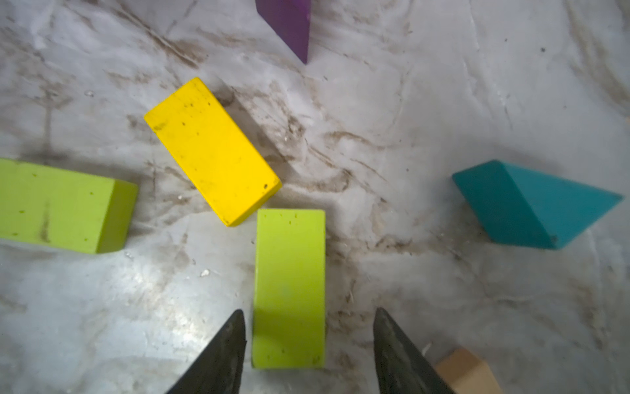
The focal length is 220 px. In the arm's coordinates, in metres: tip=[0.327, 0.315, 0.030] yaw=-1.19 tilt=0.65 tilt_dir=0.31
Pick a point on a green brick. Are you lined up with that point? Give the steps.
Green brick: at (289, 273)
Spot straight below the gripper: (312, 321)
Offset right in the image ≈ -0.009 m
Offset up in the image ≈ 0.020 m
Image right, in the arm's axes = (cos(yaw), sin(yaw)) = (cos(-1.19), sin(-1.19)) = (0.372, -0.928)
Image up, in the arm's axes = (-sin(yaw), cos(yaw)) = (0.928, 0.372)
Move = offset right × image right + offset up × image up = -0.009 × (0.372, -0.928) + 0.020 × (0.928, 0.372) = (0.015, 0.016) m
New position = tip + move = (0.327, 0.315) + (0.015, 0.016) = (0.342, 0.331) m
Distance to move = √(0.015² + 0.016²) = 0.022 m
Lined up (within 0.02 m)? 0.022 ≥ 0.02, so no
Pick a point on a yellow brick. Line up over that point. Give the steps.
Yellow brick: at (211, 150)
Spot straight below the gripper: (312, 321)
Offset right in the image ≈ -0.045 m
Offset up in the image ≈ 0.068 m
Image right, in the arm's axes = (cos(yaw), sin(yaw)) = (cos(-1.19), sin(-1.19)) = (0.372, -0.928)
Image up, in the arm's axes = (-sin(yaw), cos(yaw)) = (0.928, 0.372)
Move = offset right × image right + offset up × image up = -0.045 × (0.372, -0.928) + 0.068 × (0.928, 0.372) = (0.046, 0.067) m
New position = tip + move = (0.327, 0.315) + (0.046, 0.067) = (0.373, 0.382) m
Distance to move = √(0.046² + 0.067²) = 0.081 m
Lined up before the move (within 0.02 m)? 0.081 ≥ 0.02, so no
